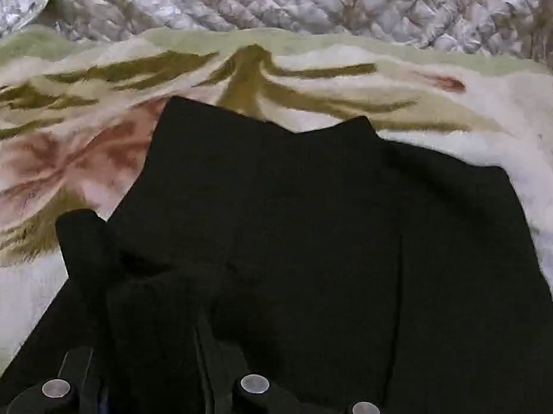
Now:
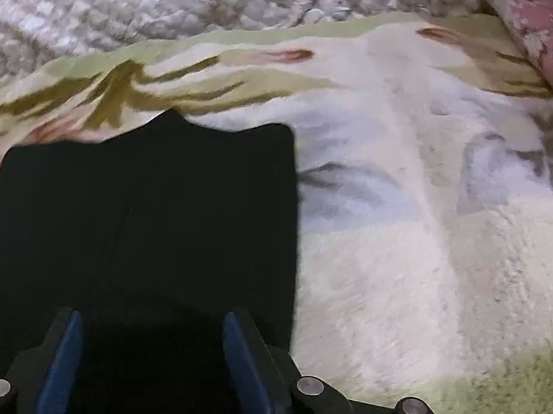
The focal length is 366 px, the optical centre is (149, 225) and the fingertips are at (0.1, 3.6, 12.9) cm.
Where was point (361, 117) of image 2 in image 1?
[535, 175]
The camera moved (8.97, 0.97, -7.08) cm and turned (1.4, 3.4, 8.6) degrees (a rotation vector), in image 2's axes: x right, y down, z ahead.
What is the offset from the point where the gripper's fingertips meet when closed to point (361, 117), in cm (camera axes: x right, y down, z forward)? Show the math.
Match in image 1: (535, 175)
Lens distortion: too large to triangulate
Depth ≈ 22.2 cm
Right of the camera ≈ 15.1 cm
Down from the camera ≈ -7.7 cm
From the fingertips = (right, down, depth) - fingertips = (15.1, -7.7, 22.2) - (0.1, 3.6, 12.9) = (15.0, -11.3, 9.3) cm
Between the fingers? no
